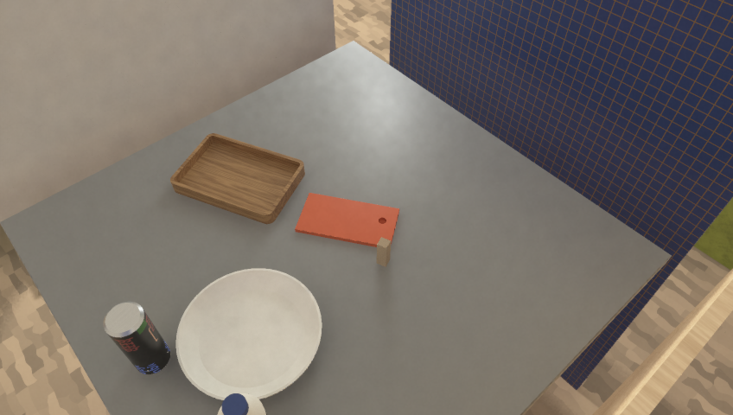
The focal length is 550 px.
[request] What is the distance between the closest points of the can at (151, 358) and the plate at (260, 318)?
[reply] 14 millimeters
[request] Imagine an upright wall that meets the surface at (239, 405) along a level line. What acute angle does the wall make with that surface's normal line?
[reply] 0°
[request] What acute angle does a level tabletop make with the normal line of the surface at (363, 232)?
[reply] 90°
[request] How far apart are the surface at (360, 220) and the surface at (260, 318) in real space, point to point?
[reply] 248 millimeters
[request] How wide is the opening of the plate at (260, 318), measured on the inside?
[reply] 213 millimeters
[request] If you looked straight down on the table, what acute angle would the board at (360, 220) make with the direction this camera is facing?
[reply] 77°
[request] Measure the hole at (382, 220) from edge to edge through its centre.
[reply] 14 millimeters
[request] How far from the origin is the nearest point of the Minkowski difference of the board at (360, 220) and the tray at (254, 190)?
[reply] 32 millimeters
